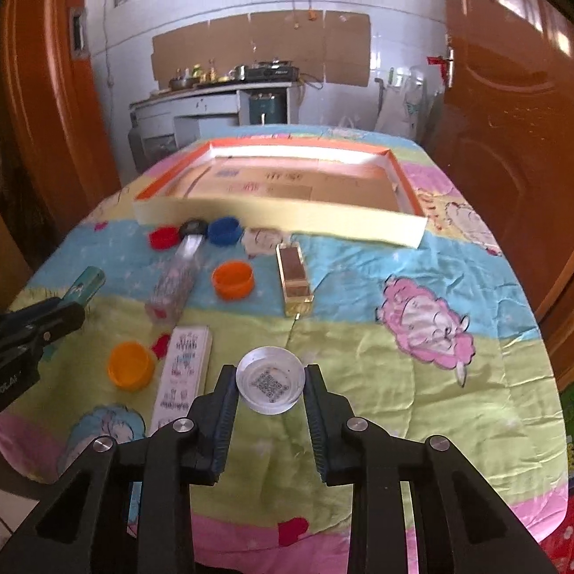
1. Give the depth of the orange cap seen at <131, 365> relative to the camera. Roughly is fine.
~15 centimetres
2. What gripper opening do I need for the small gold box seen at <298, 297>? Roughly is fine.
~2 centimetres
3. Camera distance of the white cap seen at <269, 373>? Roughly is fine.
~12 centimetres
